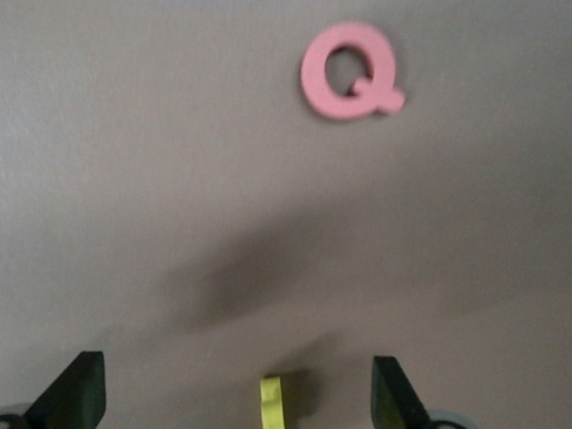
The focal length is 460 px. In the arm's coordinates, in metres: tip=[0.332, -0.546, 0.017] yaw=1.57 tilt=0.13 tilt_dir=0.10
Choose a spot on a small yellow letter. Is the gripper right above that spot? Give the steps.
Small yellow letter: pixel (273, 413)
Where the gripper would land: (241, 341)
Offset right in the image ≈ 0.012 m
Offset up in the image ≈ -0.022 m
Image right, in the arm's axes = (cos(yaw), sin(yaw)) = (cos(1.57), sin(1.57)) = (0.001, 1.000)
Image up, in the arm's axes = (-sin(yaw), cos(yaw)) = (-1.000, 0.001)
Move = offset right × image right + offset up × image up = 0.012 × (0.001, 1.000) + (-0.022) × (-1.000, 0.001) = (0.022, 0.012) m
New position = tip + move = (0.332, -0.546) + (0.022, 0.012) = (0.354, -0.534) m
Distance to move = √(0.022² + 0.012²) = 0.025 m
Lined up (within 0.02 m)? 0.025 ≥ 0.02, so no
